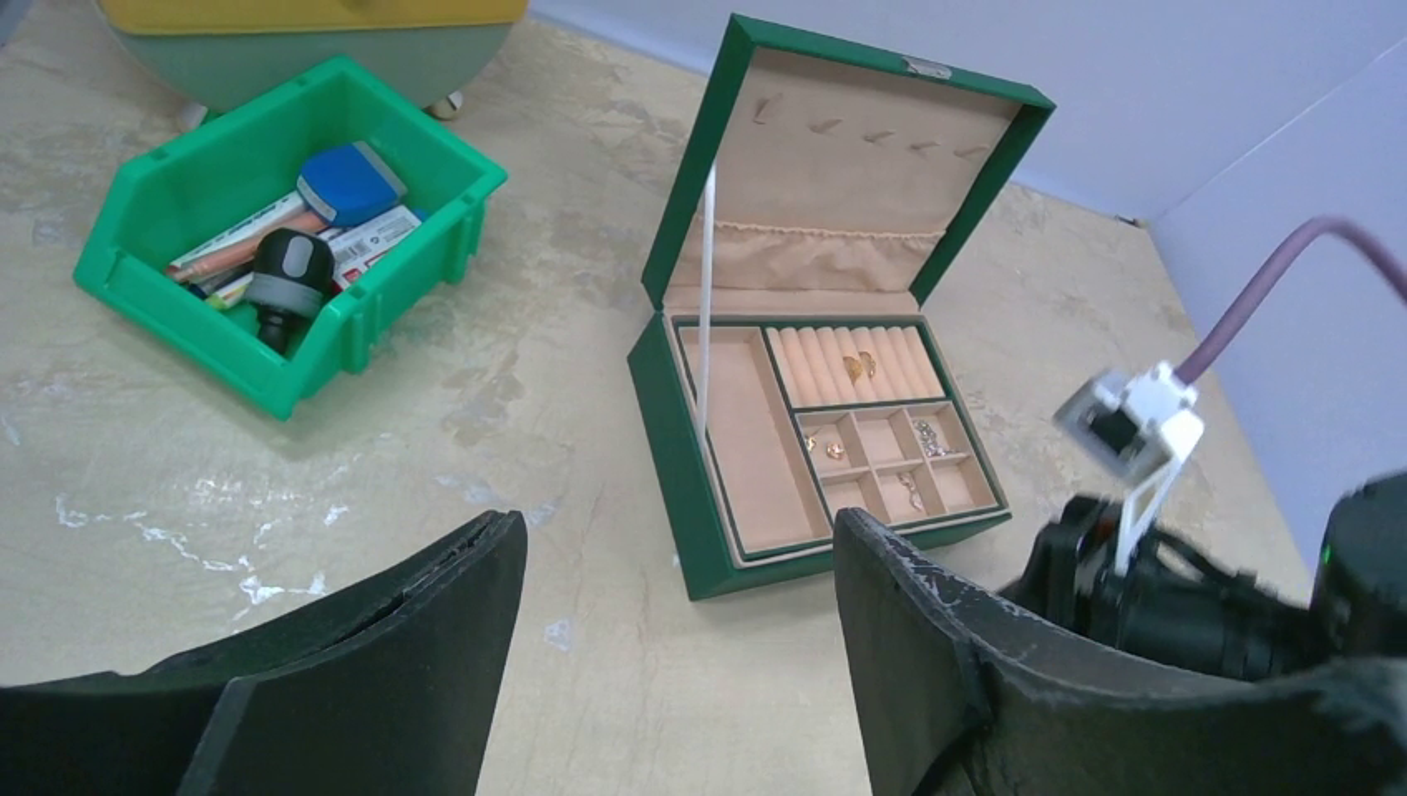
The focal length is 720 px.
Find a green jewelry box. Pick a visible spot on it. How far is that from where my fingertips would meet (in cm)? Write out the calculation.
Where the fingertips would meet: at (676, 525), depth ≈ 14.8 cm
Green jewelry box: at (861, 141), depth ≈ 42.8 cm
Ahead = object depth - fingertip depth = 42.8 - 14.8 = 28.0 cm
Right of the fingertips ≈ 9.7 cm
Down from the fingertips ≈ -18.3 cm
Distance = √(ahead² + right² + down²) = √(28.0² + 9.7² + (-18.3)²) = 34.8 cm
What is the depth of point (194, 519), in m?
0.342
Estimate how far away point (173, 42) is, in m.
0.357
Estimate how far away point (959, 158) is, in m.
0.471
